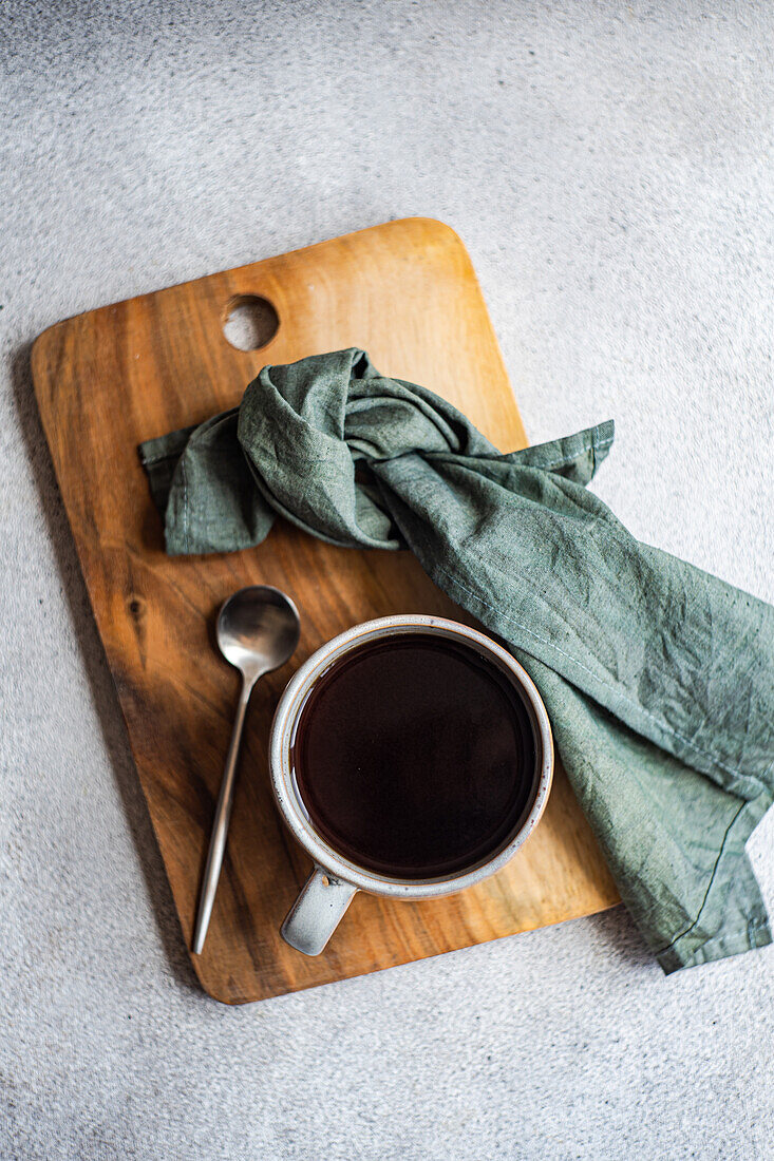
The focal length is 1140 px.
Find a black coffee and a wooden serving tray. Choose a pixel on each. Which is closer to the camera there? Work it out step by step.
Black coffee: pixel (415, 756), depth ≈ 37.7 cm
Wooden serving tray: pixel (329, 584), depth ≈ 42.4 cm
Depths: 37.7 < 42.4
Answer: black coffee
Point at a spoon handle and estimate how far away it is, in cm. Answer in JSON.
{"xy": [221, 824], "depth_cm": 41.5}
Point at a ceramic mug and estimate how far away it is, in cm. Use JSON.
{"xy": [335, 863], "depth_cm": 35.7}
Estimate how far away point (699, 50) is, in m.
0.528
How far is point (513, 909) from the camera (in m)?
0.416
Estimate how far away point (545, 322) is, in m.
0.496
